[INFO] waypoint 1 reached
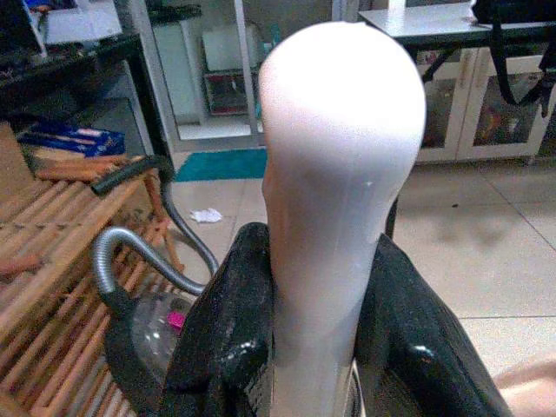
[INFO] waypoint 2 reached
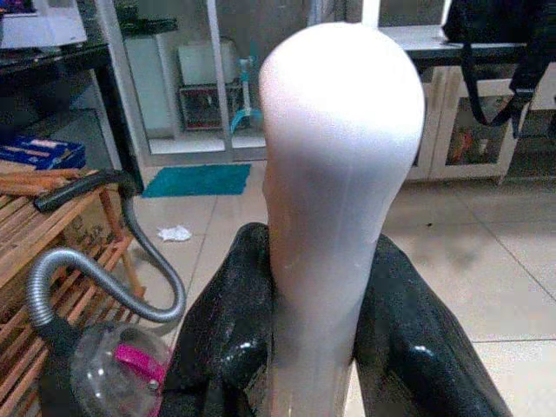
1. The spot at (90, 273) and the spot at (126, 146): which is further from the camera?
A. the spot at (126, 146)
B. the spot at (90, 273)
A
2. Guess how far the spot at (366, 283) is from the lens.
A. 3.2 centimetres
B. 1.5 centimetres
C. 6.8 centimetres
C
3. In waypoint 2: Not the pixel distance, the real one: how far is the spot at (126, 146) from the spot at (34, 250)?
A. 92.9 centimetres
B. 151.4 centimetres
A
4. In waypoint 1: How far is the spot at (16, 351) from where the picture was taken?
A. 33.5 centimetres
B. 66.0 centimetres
B
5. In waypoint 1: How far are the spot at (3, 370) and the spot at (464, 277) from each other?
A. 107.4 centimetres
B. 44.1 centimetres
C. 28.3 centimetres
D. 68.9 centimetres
A
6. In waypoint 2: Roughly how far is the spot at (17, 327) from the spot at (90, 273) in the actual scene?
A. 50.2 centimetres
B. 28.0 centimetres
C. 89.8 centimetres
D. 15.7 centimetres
D
